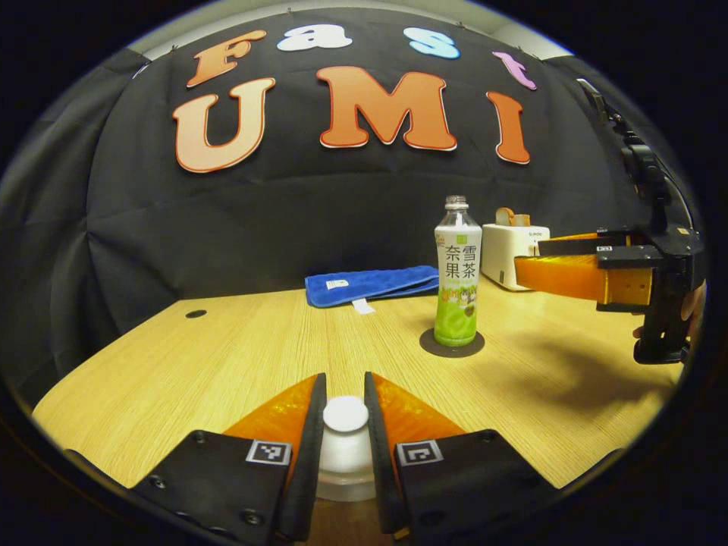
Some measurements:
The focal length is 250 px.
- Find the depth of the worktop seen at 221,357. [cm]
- about 31.7 centimeters
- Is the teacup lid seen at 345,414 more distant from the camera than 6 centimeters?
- yes
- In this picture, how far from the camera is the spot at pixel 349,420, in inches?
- about 3.8 inches
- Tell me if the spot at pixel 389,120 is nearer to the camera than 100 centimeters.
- yes
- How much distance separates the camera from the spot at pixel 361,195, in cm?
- about 58.8 centimeters
